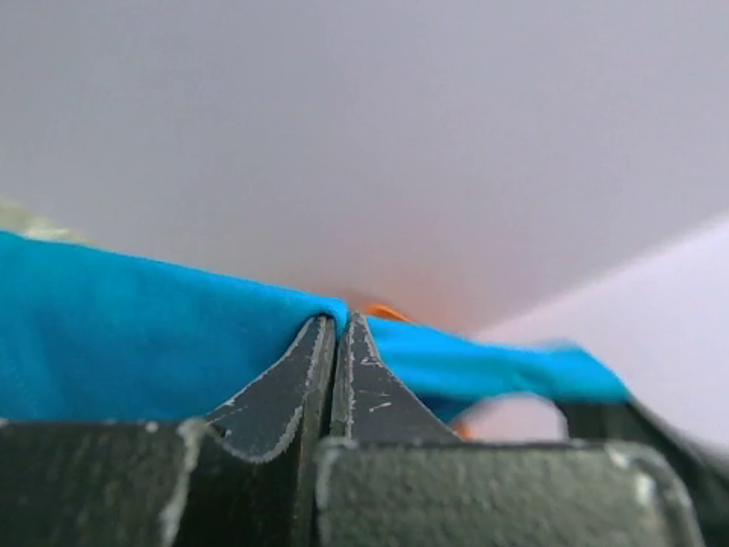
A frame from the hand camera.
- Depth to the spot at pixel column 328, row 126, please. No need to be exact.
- 0.69 m
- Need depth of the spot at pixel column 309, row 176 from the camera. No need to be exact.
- 0.75 m
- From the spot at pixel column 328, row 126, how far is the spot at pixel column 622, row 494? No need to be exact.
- 0.69 m
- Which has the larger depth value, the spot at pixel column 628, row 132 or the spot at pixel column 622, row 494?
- The spot at pixel column 628, row 132
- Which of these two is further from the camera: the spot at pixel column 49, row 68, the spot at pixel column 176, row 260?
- The spot at pixel column 176, row 260
